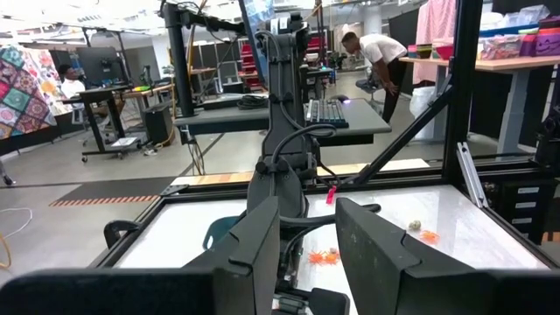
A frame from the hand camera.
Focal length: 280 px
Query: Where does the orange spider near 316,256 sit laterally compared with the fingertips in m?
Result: right 0.047m
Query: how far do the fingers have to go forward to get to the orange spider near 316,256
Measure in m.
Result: around 0.306m
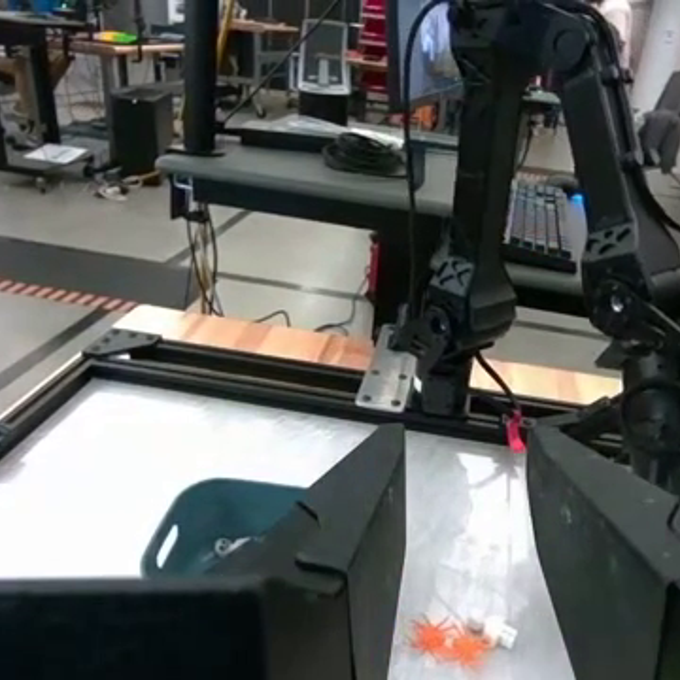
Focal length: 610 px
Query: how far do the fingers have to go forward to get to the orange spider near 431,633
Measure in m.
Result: around 0.226m
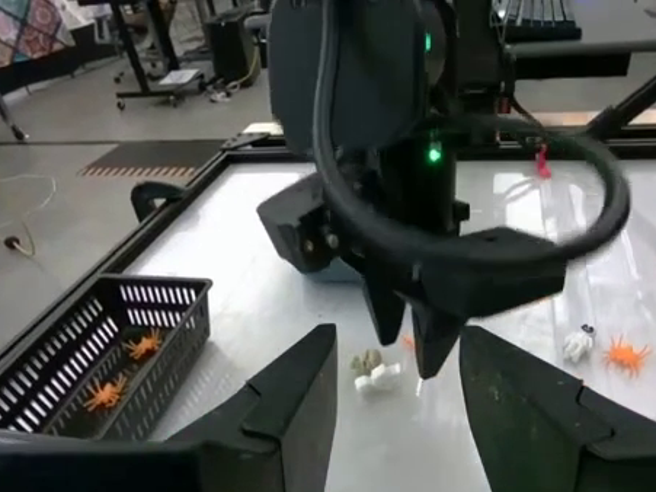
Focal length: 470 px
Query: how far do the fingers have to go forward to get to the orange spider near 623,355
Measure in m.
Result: around 0.198m
